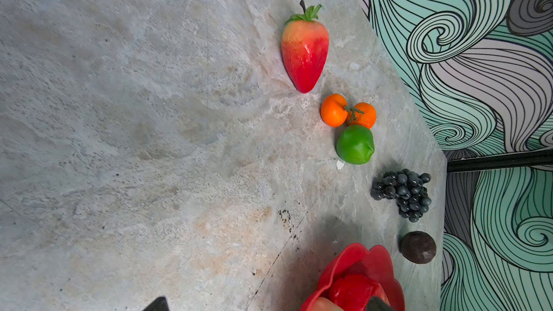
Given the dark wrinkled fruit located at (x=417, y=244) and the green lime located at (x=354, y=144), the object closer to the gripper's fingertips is the green lime.
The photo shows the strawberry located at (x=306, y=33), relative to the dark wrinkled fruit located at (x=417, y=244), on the left.
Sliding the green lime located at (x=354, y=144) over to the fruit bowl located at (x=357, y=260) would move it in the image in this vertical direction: down.
